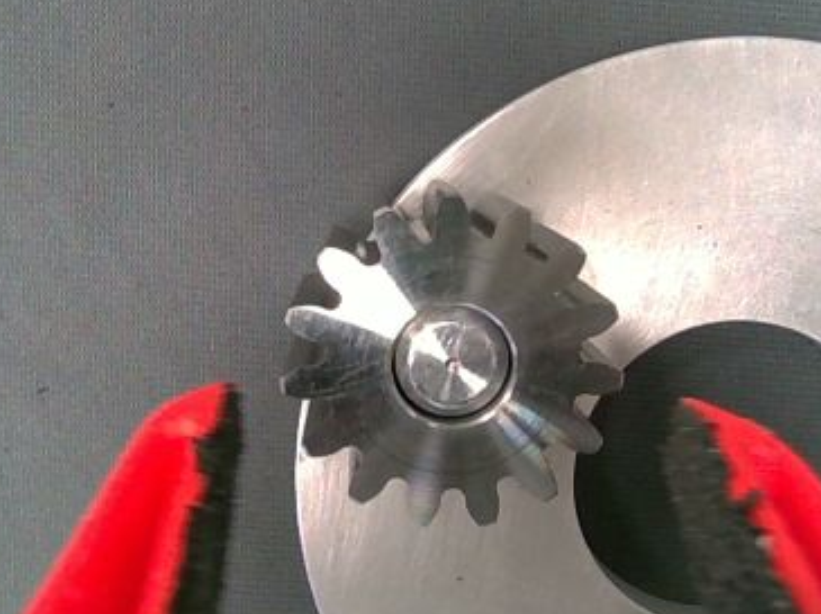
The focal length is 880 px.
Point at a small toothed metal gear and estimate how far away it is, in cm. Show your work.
Location: (446, 369)
Edges: (295, 306), (574, 399)
Apparent span = √((574 - 295)² + (399 - 306)²) = 294 px
Physical span ≈ 3.5 cm
Depth = focal length · physical span / apparent span = 880 · 3.5 / 294 = 10.5 cm
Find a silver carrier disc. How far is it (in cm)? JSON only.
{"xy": [772, 181], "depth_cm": 12.2}
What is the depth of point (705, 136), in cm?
12.1
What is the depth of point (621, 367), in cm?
12.8
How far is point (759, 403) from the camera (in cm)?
13.2
